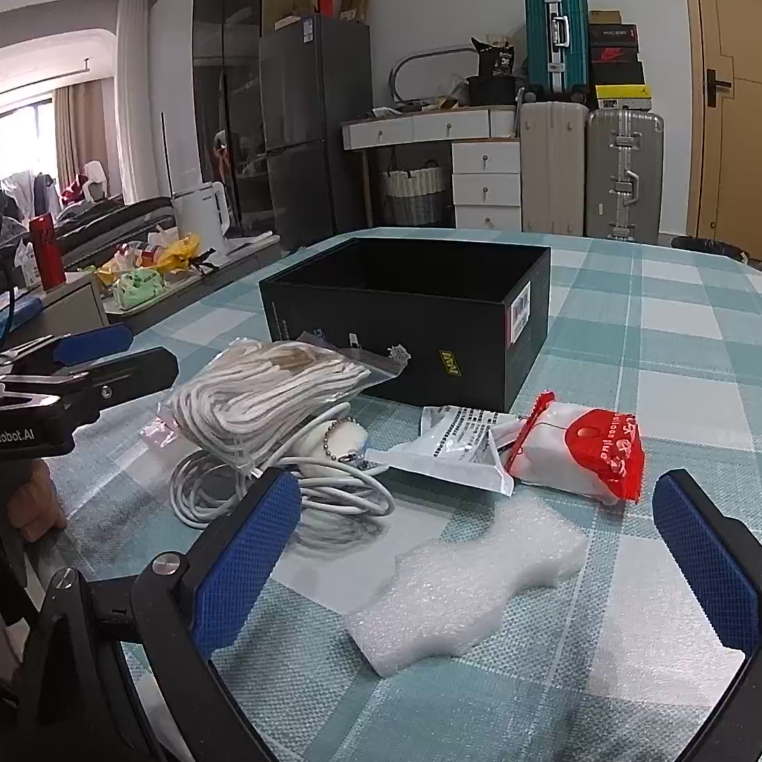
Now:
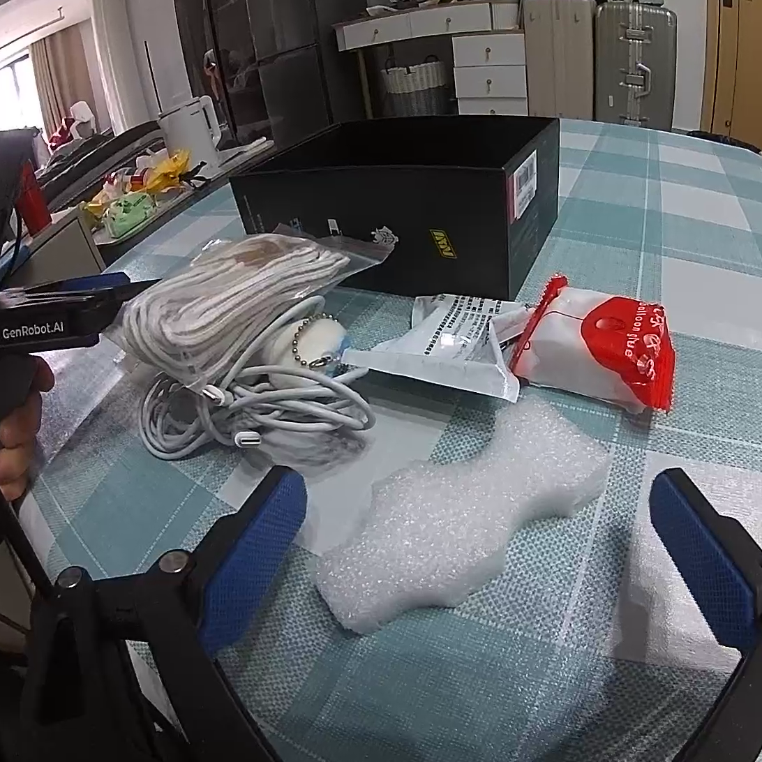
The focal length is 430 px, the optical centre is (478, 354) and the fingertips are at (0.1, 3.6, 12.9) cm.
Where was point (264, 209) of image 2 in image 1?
[290, 317]
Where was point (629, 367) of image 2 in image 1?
[604, 467]
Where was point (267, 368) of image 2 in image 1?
[301, 459]
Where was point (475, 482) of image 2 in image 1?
[480, 555]
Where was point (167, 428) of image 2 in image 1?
[198, 500]
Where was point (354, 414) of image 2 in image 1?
[377, 502]
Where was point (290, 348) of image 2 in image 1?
[321, 444]
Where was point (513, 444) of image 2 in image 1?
[509, 527]
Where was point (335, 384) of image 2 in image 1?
[363, 475]
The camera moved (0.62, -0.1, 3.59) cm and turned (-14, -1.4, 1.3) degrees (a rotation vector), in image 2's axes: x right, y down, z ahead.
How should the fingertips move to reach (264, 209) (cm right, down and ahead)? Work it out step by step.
Same point in image 1: (290, 317)
Lens distortion: too large to triangulate
Depth by eye ≈ 22.3 cm
Right of the camera ≈ -12.8 cm
Down from the camera ≈ -8.7 cm
From the fingertips = (right, down, depth) - fingertips = (-12.8, -8.7, 22.3) - (0.1, 3.6, 12.9) = (-12.9, -12.3, 9.4) cm
Between the fingers? no
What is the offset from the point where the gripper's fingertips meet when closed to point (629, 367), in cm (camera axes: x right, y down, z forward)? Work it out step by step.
Same point in image 1: (604, 467)
Lens distortion: too large to triangulate
Depth by eye ≈ 15.3 cm
Right of the camera ≈ 5.6 cm
Down from the camera ≈ 0.5 cm
From the fingertips = (right, down, depth) - fingertips = (5.6, 0.5, 15.3) - (0.1, 3.6, 12.9) = (5.5, -3.1, 2.4) cm
Between the fingers? no
